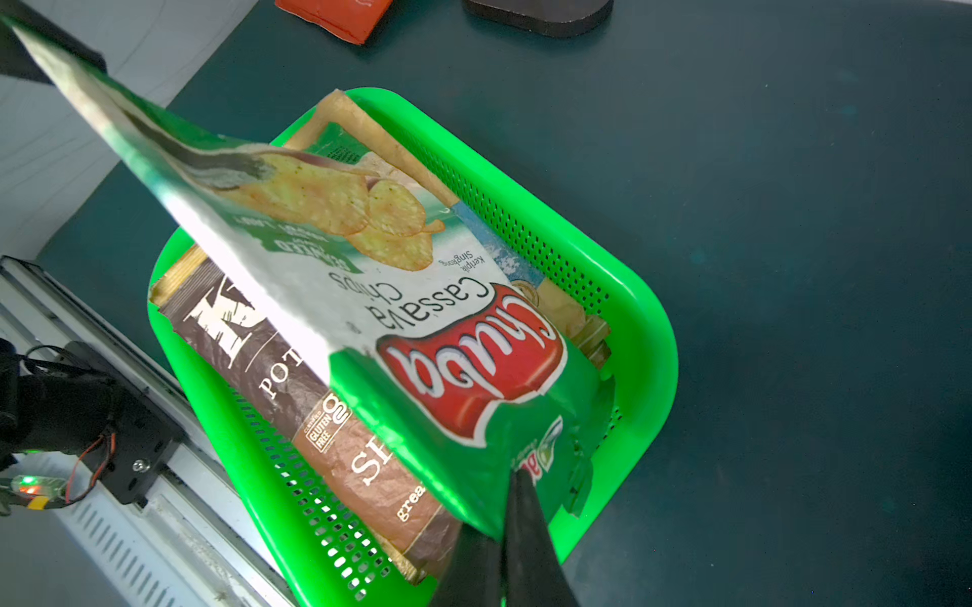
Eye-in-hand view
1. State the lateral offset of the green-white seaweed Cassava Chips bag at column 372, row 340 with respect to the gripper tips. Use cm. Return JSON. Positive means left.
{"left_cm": 3.2}
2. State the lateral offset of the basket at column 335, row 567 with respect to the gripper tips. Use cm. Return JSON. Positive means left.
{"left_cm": 9.6}
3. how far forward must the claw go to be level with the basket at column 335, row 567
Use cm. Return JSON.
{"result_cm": 4.9}
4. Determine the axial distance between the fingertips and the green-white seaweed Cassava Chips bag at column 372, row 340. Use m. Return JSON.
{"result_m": 0.010}
